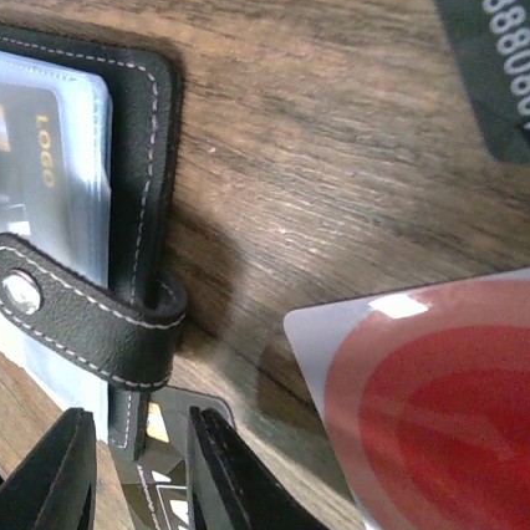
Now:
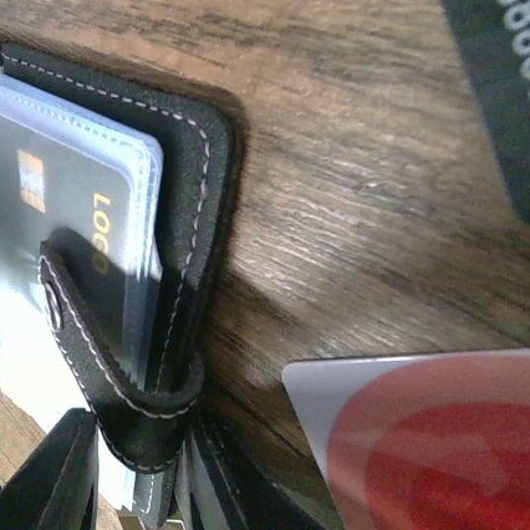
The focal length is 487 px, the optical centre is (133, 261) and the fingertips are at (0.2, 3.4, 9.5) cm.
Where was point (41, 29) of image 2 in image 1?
[62, 12]
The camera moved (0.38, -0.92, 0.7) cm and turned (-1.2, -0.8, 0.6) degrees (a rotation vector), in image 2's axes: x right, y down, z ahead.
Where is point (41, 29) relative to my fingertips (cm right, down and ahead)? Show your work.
Match in image 1: (62, 12)
Lens distortion: small
Without the rotation = (62, 12) rotated by (1.2, 0.8, -0.6) degrees = (66, 0)
Disparity in y = 0 − 29 = -29 px
Pixels from centre = 0 − 261 = -261 px
Depth = (focal length × move down − pixels from centre × move ahead) ÷ disparity = (487 × (-0.92) − (-261) × 0.7) ÷ (-29) = (-448.04 − (-182.7)) ÷ (-29) = -265.34 ÷ (-29) = 9.1 cm
Right of the camera = (x − centre x) × depth ÷ focal length = (41 − 133) × 9.1 ÷ 487 = -1.7 cm
Down from the camera = (y − centre y) × depth ÷ focal length = (29 − 261) × 9.1 ÷ 487 = -4.3 cm
Offset = (right, down, depth) − fingertips = (-1.7, -4.3, 9.1) − (0.2, 3.4, 9.5) = (-1.9, -7.7, -0.4) cm
Would closing now pinch that exact spot? no
